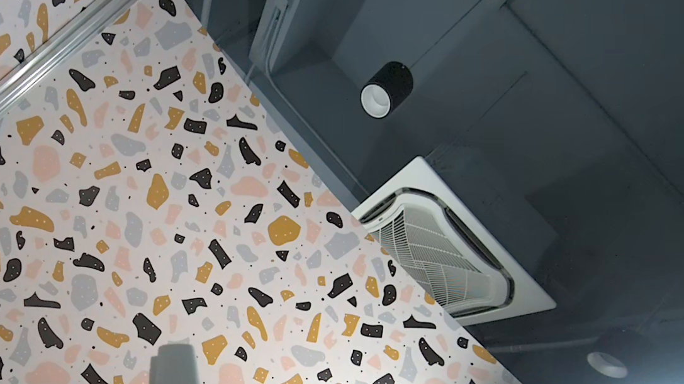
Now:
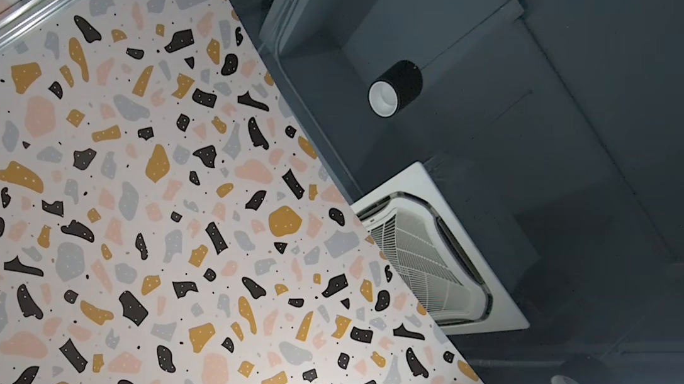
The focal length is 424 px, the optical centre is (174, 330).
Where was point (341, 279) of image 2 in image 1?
[345, 278]
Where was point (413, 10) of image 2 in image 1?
[397, 12]
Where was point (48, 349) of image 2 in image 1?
[70, 375]
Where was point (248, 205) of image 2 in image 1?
[247, 219]
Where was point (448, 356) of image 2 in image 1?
[463, 342]
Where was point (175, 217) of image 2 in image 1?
[178, 238]
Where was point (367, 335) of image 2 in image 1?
[378, 330]
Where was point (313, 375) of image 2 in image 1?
[327, 375]
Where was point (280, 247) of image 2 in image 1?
[282, 255]
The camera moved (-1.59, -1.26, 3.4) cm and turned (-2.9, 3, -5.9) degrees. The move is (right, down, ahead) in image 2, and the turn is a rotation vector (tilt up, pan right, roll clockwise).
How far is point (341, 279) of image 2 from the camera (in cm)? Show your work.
In image 1: (345, 278)
Lens distortion: small
Without the rotation = (345, 278) rotated by (2.9, -3, 5.9) degrees = (326, 274)
Shift in x = 326 - 341 = -15 px
Pixels from centre = 326 - 174 = 152 px
Depth = (focal length * move right - pixels from centre * move ahead) / shift = (424 * (-1.59) - 152 * 3.4) / (-15) = (-674.16 - 516.8) / (-15) = -1190.96 / (-15) = 79.4 cm
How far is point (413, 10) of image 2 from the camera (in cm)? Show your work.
In image 1: (397, 12)
Lens distortion: small, but non-square pixels can throw off triangulation
Depth by eye ~ 243.4 cm
